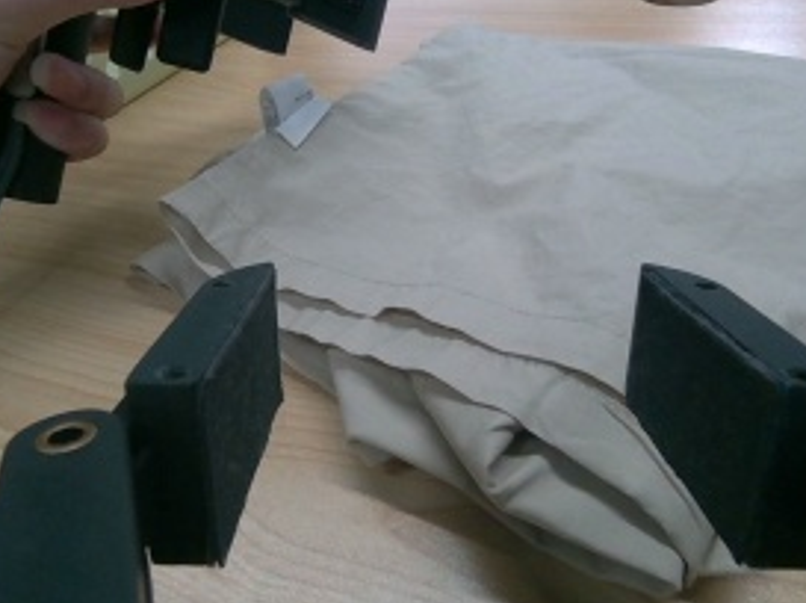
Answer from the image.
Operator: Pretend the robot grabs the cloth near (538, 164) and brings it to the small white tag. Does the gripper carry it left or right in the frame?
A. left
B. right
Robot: A.
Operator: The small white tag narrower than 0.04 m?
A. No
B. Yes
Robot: B.
